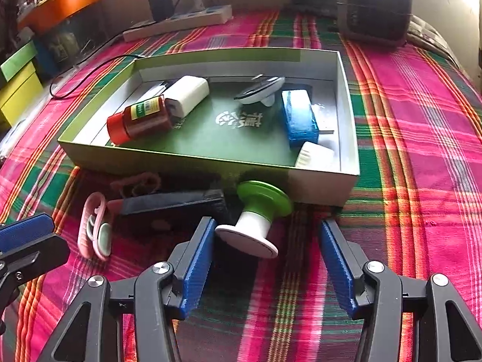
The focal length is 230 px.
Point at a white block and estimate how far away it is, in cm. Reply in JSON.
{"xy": [188, 94], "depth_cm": 19.4}
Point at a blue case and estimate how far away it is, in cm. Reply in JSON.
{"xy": [299, 118], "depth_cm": 16.7}
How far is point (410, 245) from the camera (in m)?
0.12
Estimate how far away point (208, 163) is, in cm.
12.5
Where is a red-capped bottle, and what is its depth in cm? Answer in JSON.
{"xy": [139, 118], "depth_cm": 16.5}
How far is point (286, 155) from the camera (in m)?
0.17
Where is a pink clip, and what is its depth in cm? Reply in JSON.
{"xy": [96, 232], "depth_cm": 11.6}
